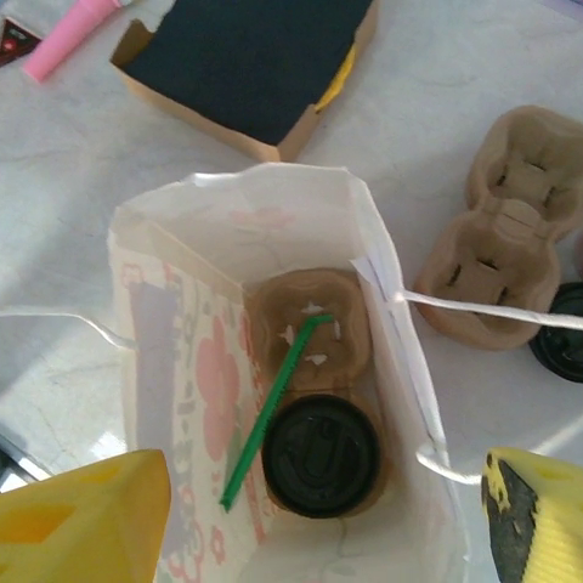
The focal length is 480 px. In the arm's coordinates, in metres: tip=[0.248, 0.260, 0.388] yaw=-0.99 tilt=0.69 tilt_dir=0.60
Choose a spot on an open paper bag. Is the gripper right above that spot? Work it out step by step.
Open paper bag: pixel (163, 315)
Going straight down, the gripper lands at: (329, 425)
Offset right in the image ≈ -0.089 m
Offset up in the image ≈ 0.062 m
Image right, in the arm's axes = (cos(yaw), sin(yaw)) = (cos(-0.99), sin(-0.99)) = (0.549, -0.836)
Image up, in the arm's axes = (-sin(yaw), cos(yaw)) = (0.836, 0.549)
Move = offset right · image right + offset up · image up = -0.089 · (0.549, -0.836) + 0.062 · (0.836, 0.549) = (0.003, 0.108) m
New position = tip + move = (0.248, 0.260) + (0.003, 0.108) = (0.251, 0.368) m
Length of the move = √(0.003² + 0.108²) = 0.108 m
Lined up (within 0.02 m)? 0.108 ≥ 0.02, so no
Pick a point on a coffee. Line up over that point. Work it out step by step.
Coffee: pixel (322, 453)
Going straight down, the gripper lands at: (329, 425)
Offset right in the image ≈ -0.006 m
Offset up in the image ≈ -0.020 m
Image right, in the arm's axes = (cos(yaw), sin(yaw)) = (cos(-0.99), sin(-0.99)) = (0.549, -0.836)
Image up, in the arm's axes = (-sin(yaw), cos(yaw)) = (0.836, 0.549)
Move = offset right · image right + offset up · image up = -0.006 · (0.549, -0.836) + (-0.020) · (0.836, 0.549) = (-0.020, -0.006) m
New position = tip + move = (0.248, 0.260) + (-0.020, -0.006) = (0.228, 0.254) m
Length of the move = √((-0.020)² + (-0.006)²) = 0.021 m
Already lined up (within 0.02 m)? 0.021 ≥ 0.02, so no
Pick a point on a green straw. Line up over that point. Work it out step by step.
Green straw: pixel (270, 403)
Going straight down, the gripper lands at: (329, 425)
Offset right in the image ≈ -0.048 m
Offset up in the image ≈ 0.017 m
Image right, in the arm's axes = (cos(yaw), sin(yaw)) = (cos(-0.99), sin(-0.99)) = (0.549, -0.836)
Image up, in the arm's axes = (-sin(yaw), cos(yaw)) = (0.836, 0.549)
Move = offset right · image right + offset up · image up = -0.048 · (0.549, -0.836) + 0.017 · (0.836, 0.549) = (-0.012, 0.049) m
New position = tip + move = (0.248, 0.260) + (-0.012, 0.049) = (0.236, 0.309) m
Length of the move = √((-0.012)² + 0.049²) = 0.050 m
Already lined up (within 0.02 m)? 0.050 ≥ 0.02, so no
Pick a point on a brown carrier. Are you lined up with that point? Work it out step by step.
Brown carrier: pixel (284, 304)
Going straight down, the gripper lands at: (329, 425)
Offset right in the image ≈ -0.042 m
Offset up in the image ≈ 0.110 m
Image right, in the arm's axes = (cos(yaw), sin(yaw)) = (cos(-0.99), sin(-0.99)) = (0.549, -0.836)
Image up, in the arm's axes = (-sin(yaw), cos(yaw)) = (0.836, 0.549)
Move = offset right · image right + offset up · image up = -0.042 · (0.549, -0.836) + 0.110 · (0.836, 0.549) = (0.069, 0.096) m
New position = tip + move = (0.248, 0.260) + (0.069, 0.096) = (0.317, 0.356) m
Length of the move = √(0.069² + 0.096²) = 0.118 m
Lined up (within 0.02 m)? 0.118 ≥ 0.02, so no
